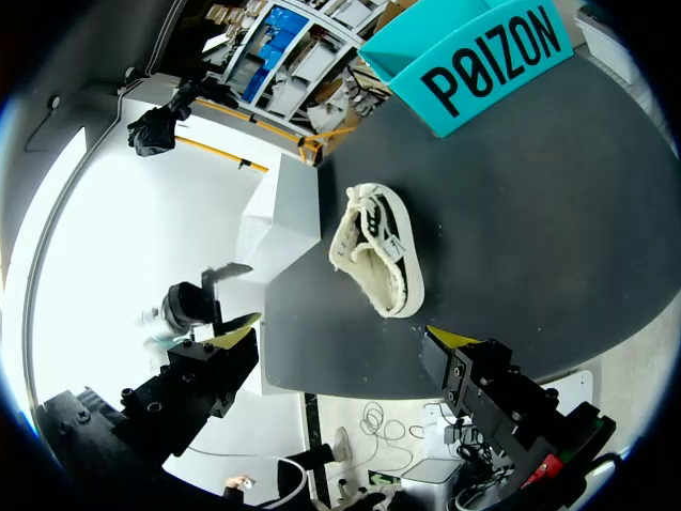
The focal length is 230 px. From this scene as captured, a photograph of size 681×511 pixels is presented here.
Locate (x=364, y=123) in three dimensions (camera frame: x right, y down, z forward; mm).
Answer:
(68, -382, 573)

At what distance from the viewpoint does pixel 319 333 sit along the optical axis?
51.0cm

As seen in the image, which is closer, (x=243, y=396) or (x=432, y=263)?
(x=432, y=263)

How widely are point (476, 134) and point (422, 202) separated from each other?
160mm

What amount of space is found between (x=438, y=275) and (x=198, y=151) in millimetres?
2185

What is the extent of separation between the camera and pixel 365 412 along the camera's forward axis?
120.3cm

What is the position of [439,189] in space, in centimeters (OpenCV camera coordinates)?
(16.4, -10.8, 33.7)

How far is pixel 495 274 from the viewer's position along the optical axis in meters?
0.240

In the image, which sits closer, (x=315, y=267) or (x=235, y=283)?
(x=315, y=267)

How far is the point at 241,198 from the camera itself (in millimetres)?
1773

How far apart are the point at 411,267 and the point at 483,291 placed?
0.374ft

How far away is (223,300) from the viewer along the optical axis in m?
1.441

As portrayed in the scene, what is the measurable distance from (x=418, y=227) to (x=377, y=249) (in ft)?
0.338

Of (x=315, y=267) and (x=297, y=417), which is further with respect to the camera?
(x=297, y=417)

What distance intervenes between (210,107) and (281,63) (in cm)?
82.4

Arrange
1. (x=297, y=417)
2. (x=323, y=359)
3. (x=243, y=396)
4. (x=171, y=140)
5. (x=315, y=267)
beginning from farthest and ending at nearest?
(x=297, y=417) > (x=243, y=396) > (x=171, y=140) > (x=315, y=267) > (x=323, y=359)

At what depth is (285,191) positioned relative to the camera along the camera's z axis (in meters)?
0.588

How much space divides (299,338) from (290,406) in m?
1.350

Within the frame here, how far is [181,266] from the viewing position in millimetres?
1312

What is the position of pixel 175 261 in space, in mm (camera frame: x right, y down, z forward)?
(-1170, 45, 1296)

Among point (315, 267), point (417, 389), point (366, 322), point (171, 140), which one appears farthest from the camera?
point (171, 140)

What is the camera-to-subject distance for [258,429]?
47.90 inches

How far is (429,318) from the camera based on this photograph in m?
0.305
